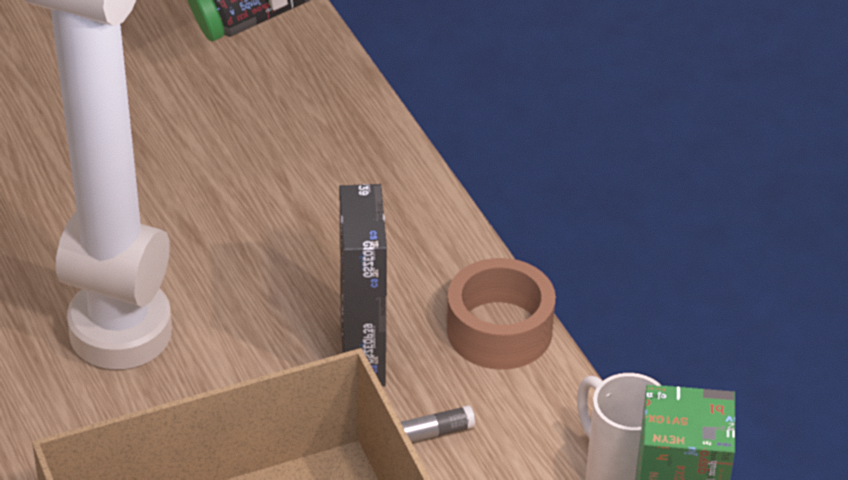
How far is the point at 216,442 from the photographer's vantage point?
7.032 ft

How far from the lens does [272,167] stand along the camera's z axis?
2.486 meters

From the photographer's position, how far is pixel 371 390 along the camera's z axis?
6.975ft

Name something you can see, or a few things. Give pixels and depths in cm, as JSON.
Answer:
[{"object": "box", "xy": [363, 273], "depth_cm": 216.4}]

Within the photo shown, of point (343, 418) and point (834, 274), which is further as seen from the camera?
point (834, 274)

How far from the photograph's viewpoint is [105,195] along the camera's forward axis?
2.145 metres

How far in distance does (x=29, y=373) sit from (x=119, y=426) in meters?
0.227

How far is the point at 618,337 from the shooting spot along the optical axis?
10.908 ft

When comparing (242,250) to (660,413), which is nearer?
(660,413)

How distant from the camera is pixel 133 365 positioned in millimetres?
2276

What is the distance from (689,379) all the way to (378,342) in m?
1.121

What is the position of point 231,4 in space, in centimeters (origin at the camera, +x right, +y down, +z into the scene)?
(-18.9, -23.2, 238.2)

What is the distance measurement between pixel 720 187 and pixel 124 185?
5.124 ft

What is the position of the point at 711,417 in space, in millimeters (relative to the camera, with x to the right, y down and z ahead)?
(237, 146, 1994)

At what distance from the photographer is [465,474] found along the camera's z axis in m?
2.196

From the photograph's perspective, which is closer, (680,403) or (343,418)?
(680,403)

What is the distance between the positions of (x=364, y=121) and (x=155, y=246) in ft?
1.274

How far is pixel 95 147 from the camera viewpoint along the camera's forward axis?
6.904ft
